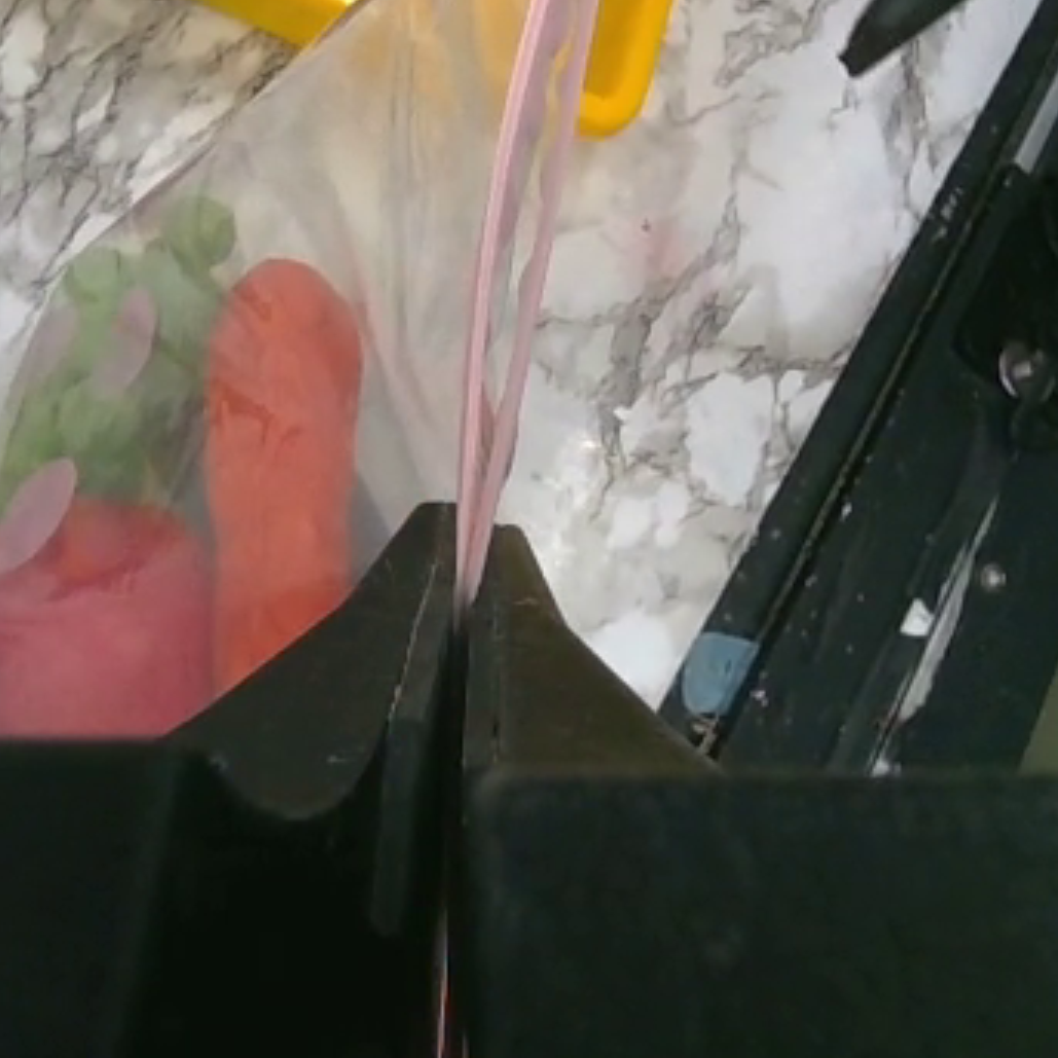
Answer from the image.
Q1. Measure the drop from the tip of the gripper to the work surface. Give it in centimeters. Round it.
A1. 28 cm.

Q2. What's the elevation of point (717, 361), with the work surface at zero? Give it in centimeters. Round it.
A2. 0 cm.

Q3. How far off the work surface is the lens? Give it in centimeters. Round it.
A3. 43 cm.

